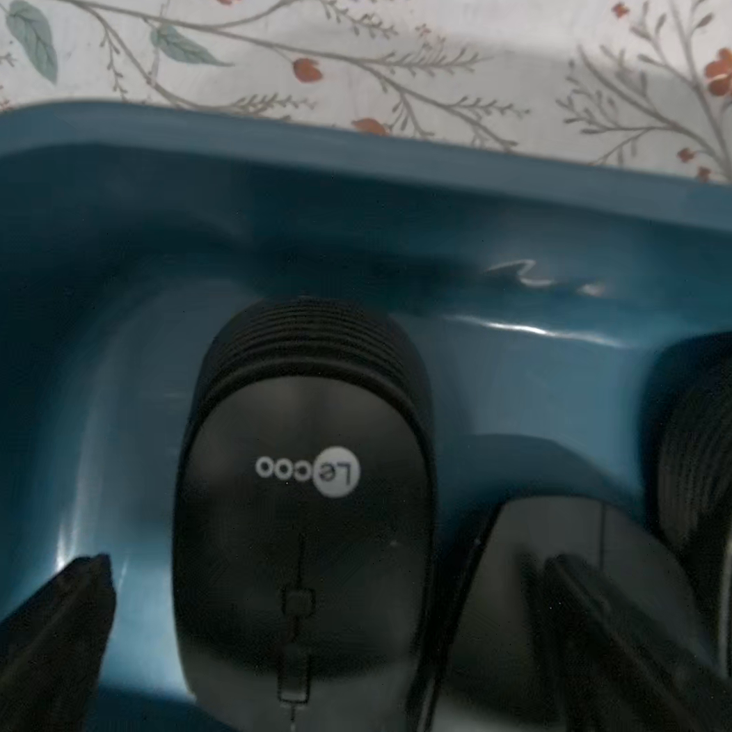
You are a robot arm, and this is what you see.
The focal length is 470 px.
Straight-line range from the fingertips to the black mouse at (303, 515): 0.013 meters.
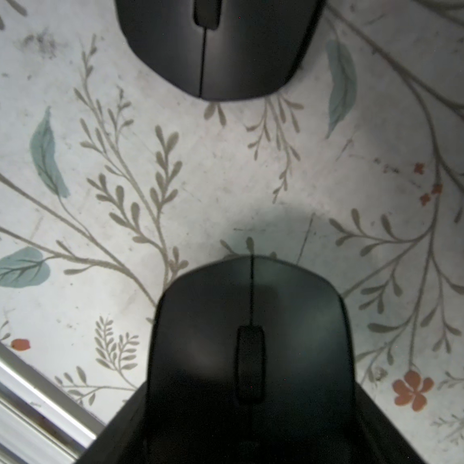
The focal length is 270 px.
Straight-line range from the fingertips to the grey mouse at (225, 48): 0.101 meters.
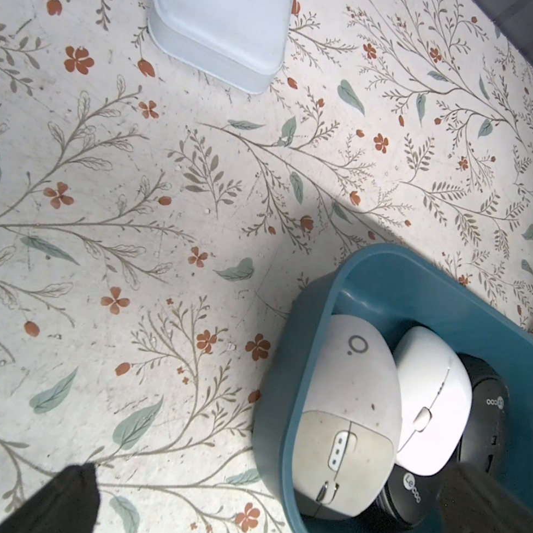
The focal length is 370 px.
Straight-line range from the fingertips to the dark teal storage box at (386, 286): 0.192 meters.
